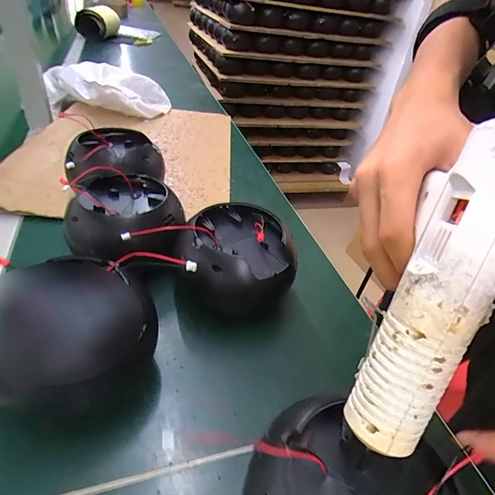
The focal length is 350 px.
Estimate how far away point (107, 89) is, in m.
0.782
